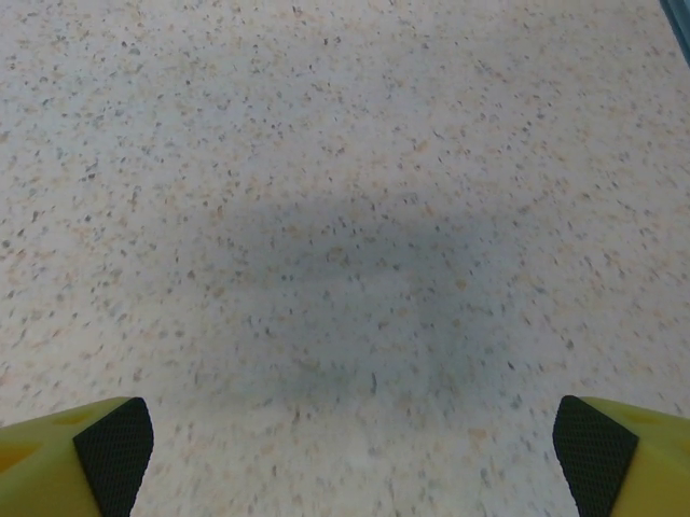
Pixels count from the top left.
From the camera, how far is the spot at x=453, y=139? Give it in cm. roughly 20.7 cm
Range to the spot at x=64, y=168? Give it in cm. roughly 18.5 cm
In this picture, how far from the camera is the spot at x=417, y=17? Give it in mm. roughly 227 mm
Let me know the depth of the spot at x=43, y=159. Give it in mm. roughly 186 mm
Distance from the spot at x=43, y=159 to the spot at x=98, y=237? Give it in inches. roughly 1.8 in
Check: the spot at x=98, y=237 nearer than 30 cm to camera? yes
